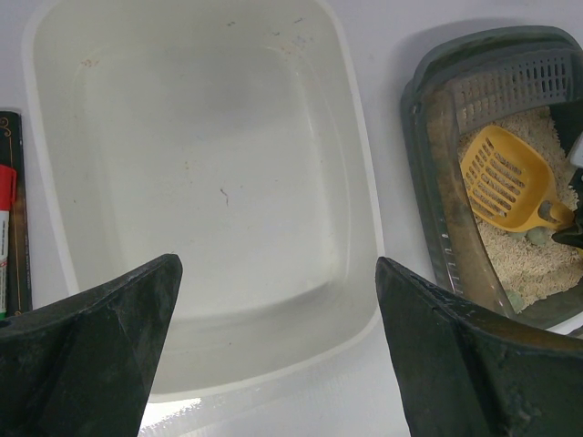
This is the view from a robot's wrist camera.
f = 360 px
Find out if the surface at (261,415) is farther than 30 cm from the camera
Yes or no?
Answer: Yes.
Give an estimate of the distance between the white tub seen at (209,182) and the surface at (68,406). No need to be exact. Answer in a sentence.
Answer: The straight-line distance between the white tub seen at (209,182) and the surface at (68,406) is 32 cm.
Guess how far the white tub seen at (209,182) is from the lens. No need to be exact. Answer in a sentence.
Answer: The range from the camera to the white tub seen at (209,182) is 38 cm.
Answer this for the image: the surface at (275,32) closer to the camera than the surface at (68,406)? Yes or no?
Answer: No.
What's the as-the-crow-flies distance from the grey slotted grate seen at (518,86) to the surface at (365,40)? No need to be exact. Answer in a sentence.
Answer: The vector from the grey slotted grate seen at (518,86) to the surface at (365,40) has a length of 18 cm.
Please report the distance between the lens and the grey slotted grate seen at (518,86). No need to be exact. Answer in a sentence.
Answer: Measured from the camera, the grey slotted grate seen at (518,86) is 39 cm away.
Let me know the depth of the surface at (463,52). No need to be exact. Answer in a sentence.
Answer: In camera coordinates, the surface at (463,52) has a depth of 37 cm.
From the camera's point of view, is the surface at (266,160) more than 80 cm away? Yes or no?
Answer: No.
